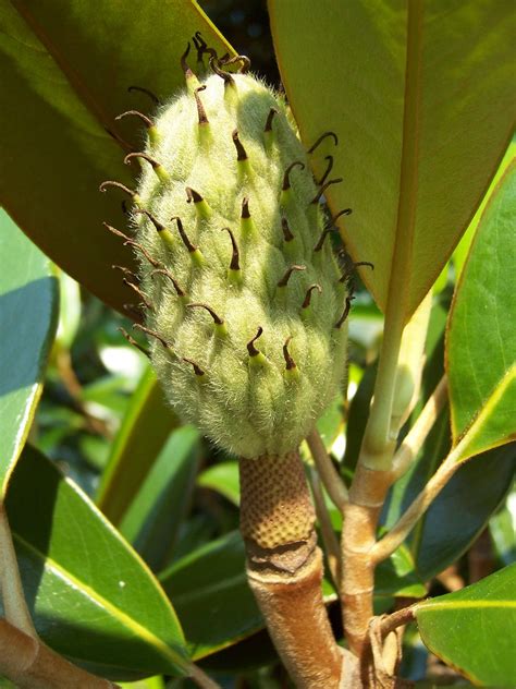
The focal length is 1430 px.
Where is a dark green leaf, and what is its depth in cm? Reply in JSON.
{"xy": [87, 579], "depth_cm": 36.9}
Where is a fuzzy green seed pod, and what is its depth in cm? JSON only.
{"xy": [240, 267], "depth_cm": 29.5}
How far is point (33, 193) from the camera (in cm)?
34.8
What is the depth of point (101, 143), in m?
0.35
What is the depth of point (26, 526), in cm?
37.8
